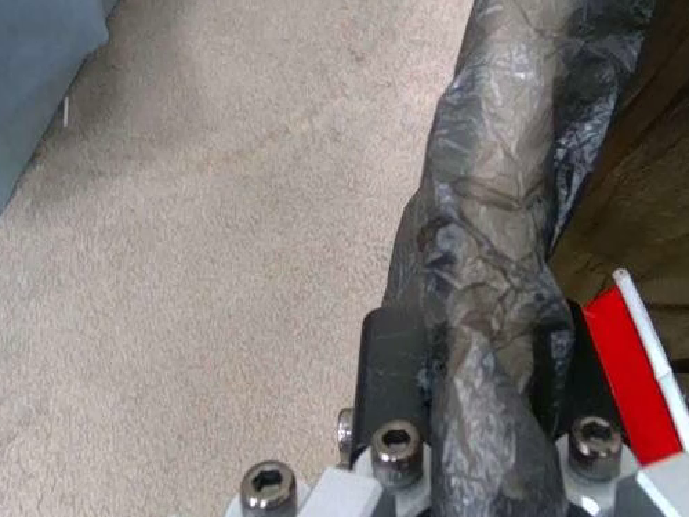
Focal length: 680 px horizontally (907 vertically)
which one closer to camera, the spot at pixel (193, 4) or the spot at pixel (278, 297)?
Looks like the spot at pixel (278, 297).
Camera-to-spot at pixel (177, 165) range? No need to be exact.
The depth is 23 in.
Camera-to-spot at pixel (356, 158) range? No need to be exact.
23 in.
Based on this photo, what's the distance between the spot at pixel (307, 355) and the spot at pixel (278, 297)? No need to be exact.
Roughly 2 in in a straight line.
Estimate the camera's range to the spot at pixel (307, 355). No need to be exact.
About 21 in.
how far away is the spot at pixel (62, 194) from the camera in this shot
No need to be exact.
That's 23 in.
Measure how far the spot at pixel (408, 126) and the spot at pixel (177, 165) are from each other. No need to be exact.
About 8 in.
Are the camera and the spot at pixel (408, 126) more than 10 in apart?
yes
